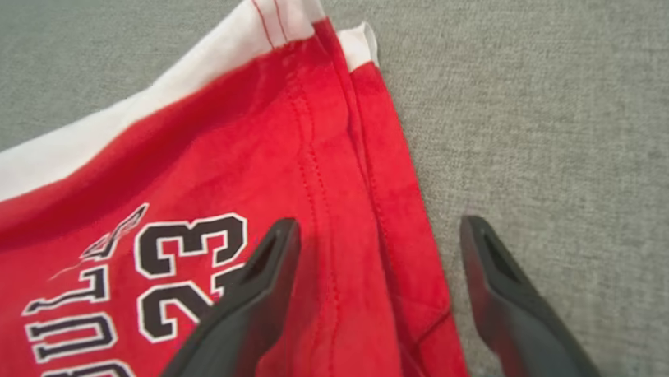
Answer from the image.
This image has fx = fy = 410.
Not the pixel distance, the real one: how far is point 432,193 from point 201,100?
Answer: Around 8.7cm, point to point.
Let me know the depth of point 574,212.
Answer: Point 574,212 sits about 9.7cm away.
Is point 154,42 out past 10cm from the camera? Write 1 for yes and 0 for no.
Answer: 1
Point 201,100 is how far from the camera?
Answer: The depth is 14.5cm.
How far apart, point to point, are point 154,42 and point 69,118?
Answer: Looks like 5.0cm.
